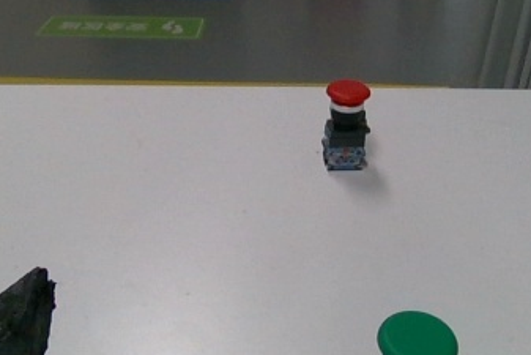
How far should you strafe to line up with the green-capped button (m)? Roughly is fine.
right: 0.07

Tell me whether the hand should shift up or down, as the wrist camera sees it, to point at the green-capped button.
down

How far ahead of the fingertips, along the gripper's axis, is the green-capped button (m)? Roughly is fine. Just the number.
0.13

